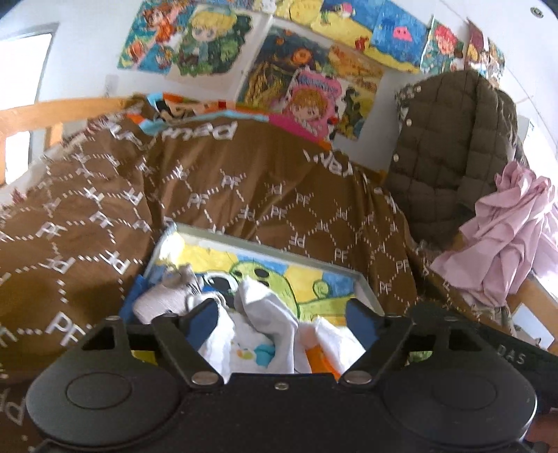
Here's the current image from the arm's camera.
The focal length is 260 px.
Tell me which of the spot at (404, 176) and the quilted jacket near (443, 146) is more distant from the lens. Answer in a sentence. Between the spot at (404, 176) and the quilted jacket near (443, 146), the greater distance from the camera belongs to the spot at (404, 176).
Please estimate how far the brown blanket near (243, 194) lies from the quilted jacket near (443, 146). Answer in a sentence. A straight line from the brown blanket near (243, 194) to the quilted jacket near (443, 146) would be 26.2 in long.
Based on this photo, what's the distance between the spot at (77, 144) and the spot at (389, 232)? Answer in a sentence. The spot at (77, 144) and the spot at (389, 232) are 29.0 in apart.
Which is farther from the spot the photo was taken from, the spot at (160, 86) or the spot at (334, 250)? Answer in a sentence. Of the pair the spot at (160, 86) and the spot at (334, 250), the one farther out is the spot at (160, 86).
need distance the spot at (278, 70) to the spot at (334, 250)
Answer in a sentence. The vector from the spot at (278, 70) to the spot at (334, 250) has a length of 30.9 in.
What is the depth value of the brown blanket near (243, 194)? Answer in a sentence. The camera is separated from the brown blanket near (243, 194) by 19.6 in.
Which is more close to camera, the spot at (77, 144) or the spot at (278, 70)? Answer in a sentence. Between the spot at (77, 144) and the spot at (278, 70), the one that comes first in depth is the spot at (77, 144).
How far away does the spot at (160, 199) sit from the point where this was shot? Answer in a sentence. Judging by eye, the spot at (160, 199) is 16.5 in from the camera.
